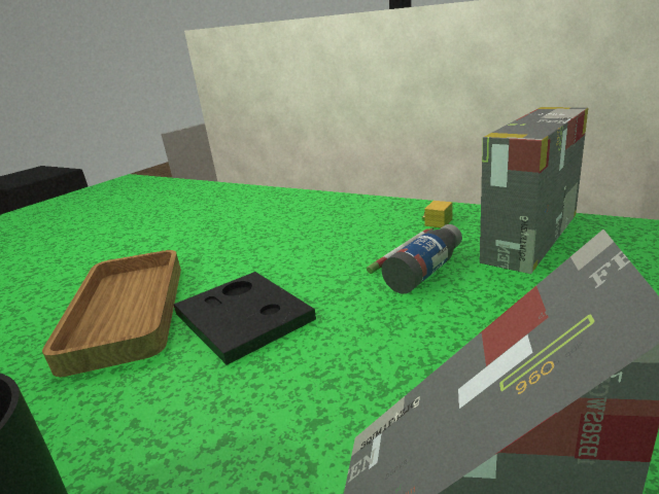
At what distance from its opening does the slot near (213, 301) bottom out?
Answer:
0.3 centimetres
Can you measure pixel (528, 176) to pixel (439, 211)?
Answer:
18.4 centimetres
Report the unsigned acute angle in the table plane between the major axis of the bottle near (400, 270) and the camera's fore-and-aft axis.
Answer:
44°
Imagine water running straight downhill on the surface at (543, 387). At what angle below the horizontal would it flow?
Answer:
47°
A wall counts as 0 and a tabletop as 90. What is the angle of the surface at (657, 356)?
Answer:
0°
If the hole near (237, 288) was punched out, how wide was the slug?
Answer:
3.2 centimetres
